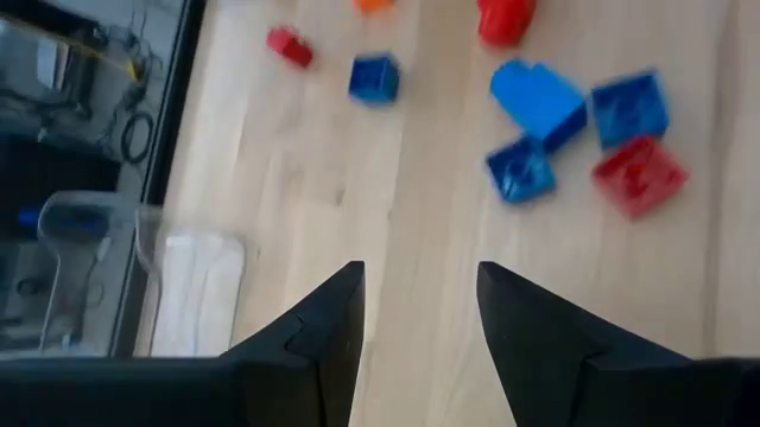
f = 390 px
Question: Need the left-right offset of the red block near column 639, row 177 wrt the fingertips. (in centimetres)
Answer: It's 12.4 centimetres right.

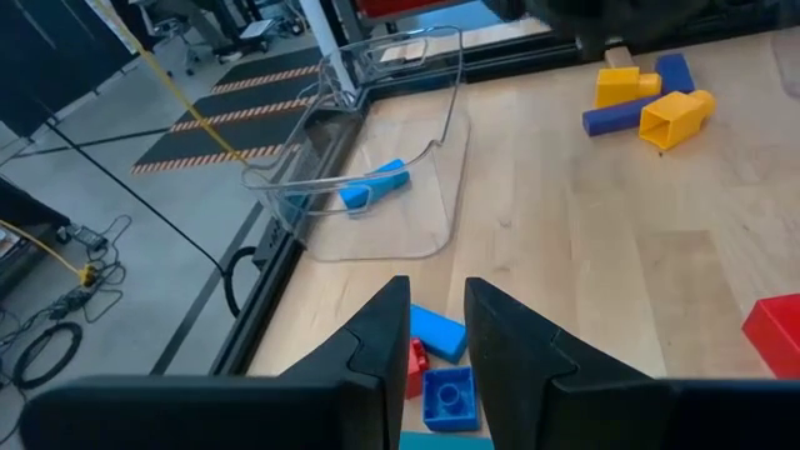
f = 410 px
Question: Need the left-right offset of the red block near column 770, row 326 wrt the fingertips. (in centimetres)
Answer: It's 19.0 centimetres right.

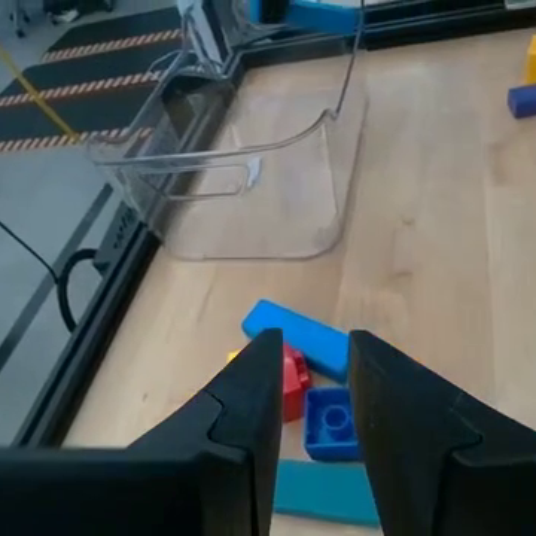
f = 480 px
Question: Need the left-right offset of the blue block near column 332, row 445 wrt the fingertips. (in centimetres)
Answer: It's 1.8 centimetres right.

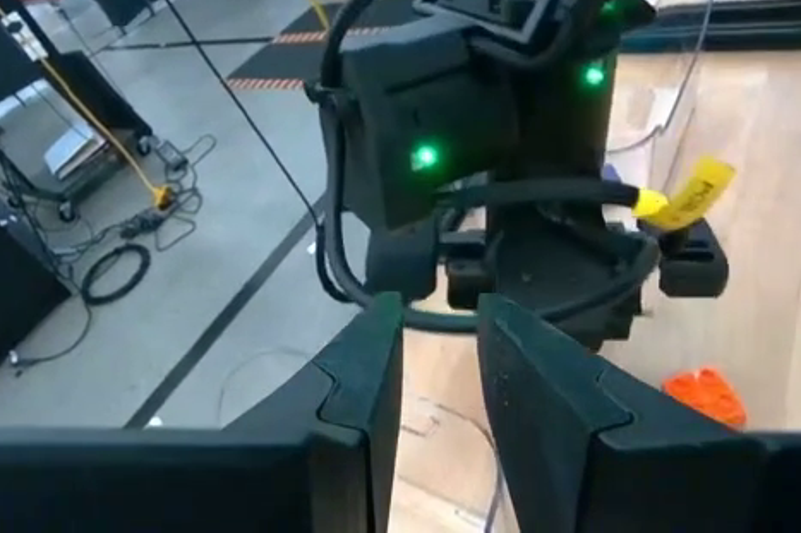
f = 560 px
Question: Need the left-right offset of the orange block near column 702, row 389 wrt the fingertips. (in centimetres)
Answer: It's 16.6 centimetres right.

